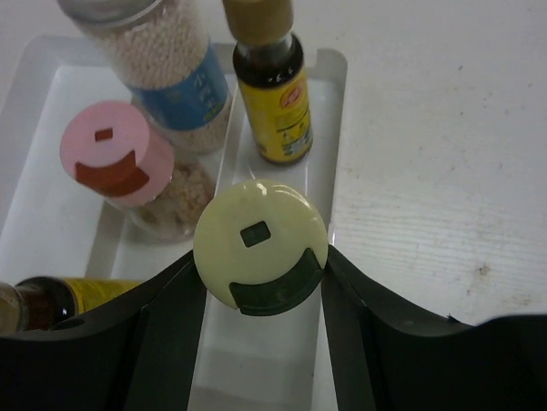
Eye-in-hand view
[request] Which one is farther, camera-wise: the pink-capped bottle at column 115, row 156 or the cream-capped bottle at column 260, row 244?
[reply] the pink-capped bottle
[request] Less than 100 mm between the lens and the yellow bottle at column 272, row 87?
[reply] No.
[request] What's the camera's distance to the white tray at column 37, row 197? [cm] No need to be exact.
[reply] The camera is 29 cm from the white tray at column 37, row 197.
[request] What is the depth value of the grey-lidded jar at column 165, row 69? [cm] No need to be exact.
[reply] About 19 cm from the camera.
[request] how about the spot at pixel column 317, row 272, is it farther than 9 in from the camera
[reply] No.
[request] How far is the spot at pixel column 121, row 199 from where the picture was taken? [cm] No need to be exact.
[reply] 19 cm or so.
